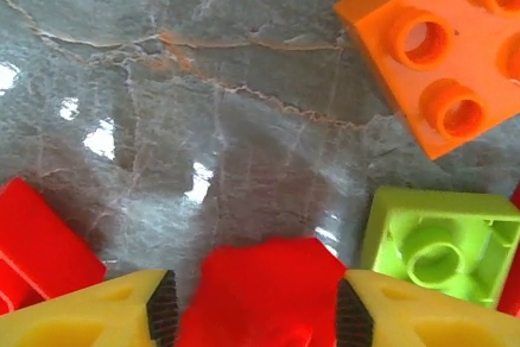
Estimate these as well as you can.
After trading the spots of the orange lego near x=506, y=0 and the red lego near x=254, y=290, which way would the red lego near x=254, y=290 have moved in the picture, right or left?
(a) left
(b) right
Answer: b
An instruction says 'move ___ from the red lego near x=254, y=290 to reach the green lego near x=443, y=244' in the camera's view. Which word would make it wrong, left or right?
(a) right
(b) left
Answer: b
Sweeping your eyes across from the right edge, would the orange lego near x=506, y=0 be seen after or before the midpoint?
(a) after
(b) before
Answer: b
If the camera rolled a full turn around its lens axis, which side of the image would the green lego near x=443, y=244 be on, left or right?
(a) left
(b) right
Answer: b
